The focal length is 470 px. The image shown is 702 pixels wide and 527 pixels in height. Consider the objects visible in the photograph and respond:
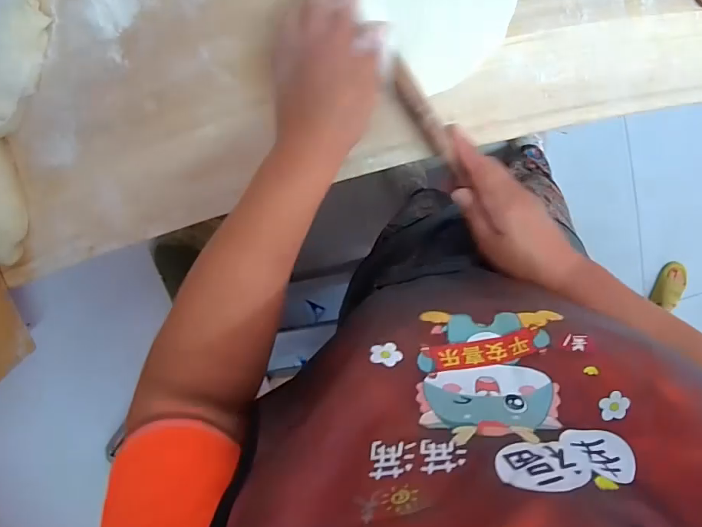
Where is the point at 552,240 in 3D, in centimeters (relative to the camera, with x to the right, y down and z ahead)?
(16.1, -1.8, 35.4)

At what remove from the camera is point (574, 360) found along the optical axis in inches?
9.35

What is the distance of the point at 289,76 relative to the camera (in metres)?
0.36

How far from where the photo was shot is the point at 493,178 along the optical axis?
1.273 ft

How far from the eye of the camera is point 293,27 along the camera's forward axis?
0.36 meters

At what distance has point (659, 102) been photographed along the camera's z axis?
0.37 metres

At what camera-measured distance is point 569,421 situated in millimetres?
215

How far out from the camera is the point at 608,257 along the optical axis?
4.141 ft

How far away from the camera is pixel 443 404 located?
0.767ft

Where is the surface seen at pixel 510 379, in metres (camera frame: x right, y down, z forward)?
(0.086, 0.065, 0.244)

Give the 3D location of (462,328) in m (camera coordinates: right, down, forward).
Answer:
(0.066, 0.039, 0.275)

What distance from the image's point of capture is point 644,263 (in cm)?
120.7
